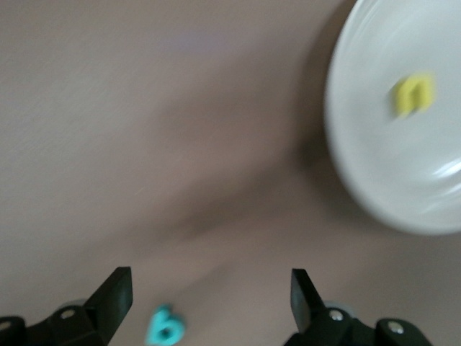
Aiming the tool tip at the plate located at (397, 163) without moving forward requires 13.7 centimeters to the right and 6.2 centimeters up.
The range from the camera to the plate is 20.9 centimeters.
